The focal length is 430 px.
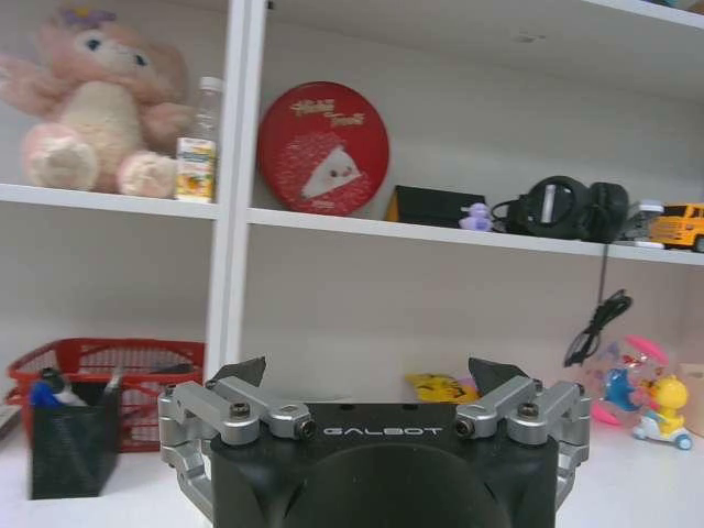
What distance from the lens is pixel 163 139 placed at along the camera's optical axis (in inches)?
23.31

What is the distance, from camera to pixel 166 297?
707 millimetres

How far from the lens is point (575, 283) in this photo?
86.7 centimetres

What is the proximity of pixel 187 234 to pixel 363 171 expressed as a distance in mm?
305

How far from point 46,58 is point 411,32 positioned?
527 millimetres

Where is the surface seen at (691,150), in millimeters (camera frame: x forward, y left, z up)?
(895, -732, 248)

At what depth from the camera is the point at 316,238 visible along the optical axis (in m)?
0.750

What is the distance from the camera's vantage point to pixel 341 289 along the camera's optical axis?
0.770 metres

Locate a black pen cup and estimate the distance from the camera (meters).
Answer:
(73, 443), 0.457 meters

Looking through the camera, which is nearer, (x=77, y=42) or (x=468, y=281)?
(x=77, y=42)

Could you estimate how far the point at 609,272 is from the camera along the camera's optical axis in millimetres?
881

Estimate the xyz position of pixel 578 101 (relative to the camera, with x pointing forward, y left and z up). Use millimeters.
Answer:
(827, -455, 323)

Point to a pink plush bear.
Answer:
(94, 98)

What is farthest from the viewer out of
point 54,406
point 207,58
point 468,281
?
point 468,281

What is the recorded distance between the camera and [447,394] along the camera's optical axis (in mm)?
715

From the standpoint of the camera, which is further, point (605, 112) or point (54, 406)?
point (605, 112)

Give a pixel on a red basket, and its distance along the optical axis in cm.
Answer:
[139, 389], 54.1 cm

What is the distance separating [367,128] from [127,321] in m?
0.500

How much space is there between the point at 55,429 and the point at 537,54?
87.1 cm

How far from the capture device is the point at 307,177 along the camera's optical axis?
0.665m
